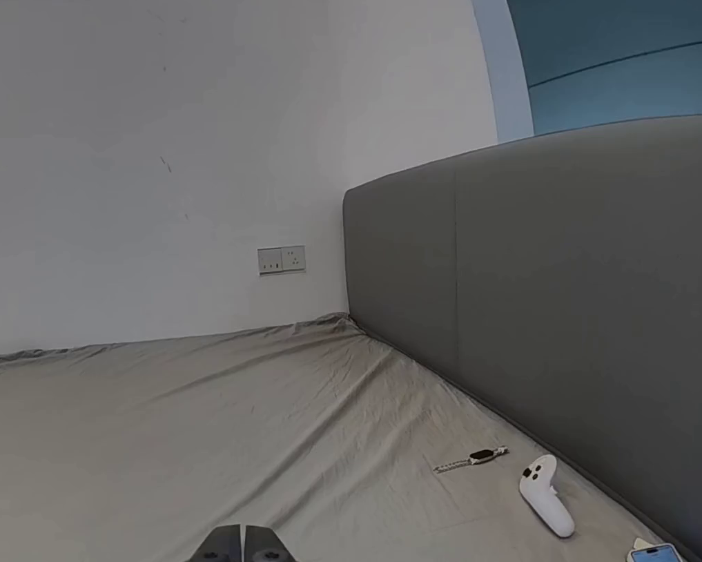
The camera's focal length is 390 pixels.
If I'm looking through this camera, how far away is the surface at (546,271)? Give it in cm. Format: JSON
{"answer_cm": 59.2}
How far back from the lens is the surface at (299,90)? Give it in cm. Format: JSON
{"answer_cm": 144.0}
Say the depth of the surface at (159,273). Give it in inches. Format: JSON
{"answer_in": 51.7}
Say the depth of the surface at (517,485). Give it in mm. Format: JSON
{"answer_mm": 503}
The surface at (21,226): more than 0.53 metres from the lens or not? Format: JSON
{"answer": true}
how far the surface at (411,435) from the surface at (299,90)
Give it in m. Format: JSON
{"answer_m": 1.315}
